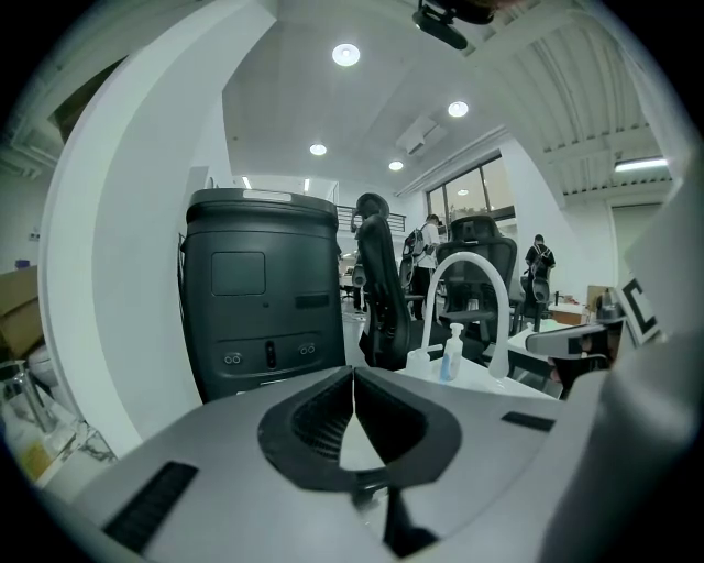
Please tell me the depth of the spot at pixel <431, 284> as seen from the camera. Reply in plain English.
About 0.371 m.
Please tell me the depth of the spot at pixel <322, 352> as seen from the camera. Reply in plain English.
About 0.552 m.
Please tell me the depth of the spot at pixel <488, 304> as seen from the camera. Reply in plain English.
About 0.879 m.
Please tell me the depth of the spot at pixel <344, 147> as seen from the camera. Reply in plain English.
About 4.547 m.
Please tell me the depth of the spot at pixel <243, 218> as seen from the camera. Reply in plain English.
About 0.420 m.
